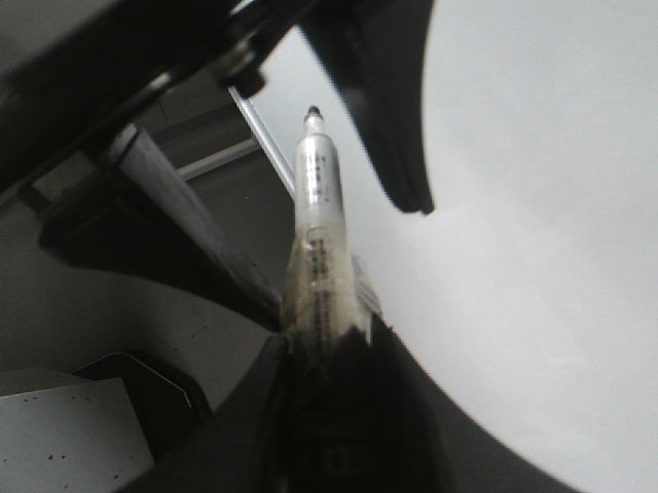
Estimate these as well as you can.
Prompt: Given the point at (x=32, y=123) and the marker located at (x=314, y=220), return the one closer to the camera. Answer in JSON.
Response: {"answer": "point at (x=32, y=123)"}

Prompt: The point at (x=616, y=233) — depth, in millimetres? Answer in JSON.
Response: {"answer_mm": 285}

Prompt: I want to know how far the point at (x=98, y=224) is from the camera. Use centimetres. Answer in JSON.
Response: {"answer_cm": 11.8}

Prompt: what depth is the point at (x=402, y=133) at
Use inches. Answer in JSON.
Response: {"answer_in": 5.4}

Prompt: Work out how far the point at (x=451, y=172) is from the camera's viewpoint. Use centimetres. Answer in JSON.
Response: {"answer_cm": 35.6}

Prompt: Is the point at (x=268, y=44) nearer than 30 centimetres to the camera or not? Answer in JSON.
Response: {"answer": true}

